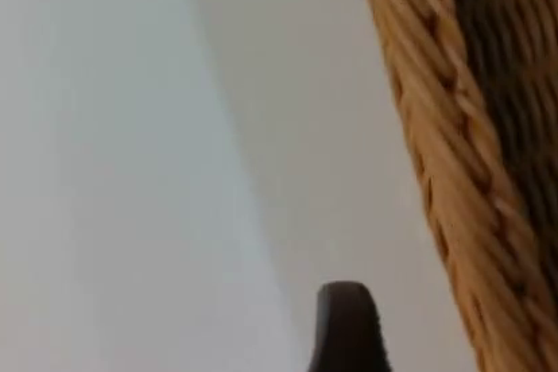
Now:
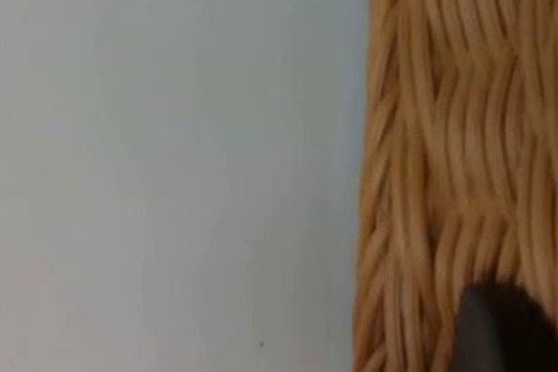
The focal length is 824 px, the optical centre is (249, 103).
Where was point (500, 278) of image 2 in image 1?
moved
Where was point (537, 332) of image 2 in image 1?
on the gripper
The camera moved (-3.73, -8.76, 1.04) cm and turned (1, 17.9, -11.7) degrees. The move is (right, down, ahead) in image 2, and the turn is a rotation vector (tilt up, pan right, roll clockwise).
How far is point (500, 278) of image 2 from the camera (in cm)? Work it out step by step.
In image 1: it moved, so can't triangulate
Depth by eye ≈ 11.6 cm
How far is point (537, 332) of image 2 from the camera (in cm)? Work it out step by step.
In image 1: it moves with the camera, so can't triangulate
Depth by eye ≈ 10.0 cm
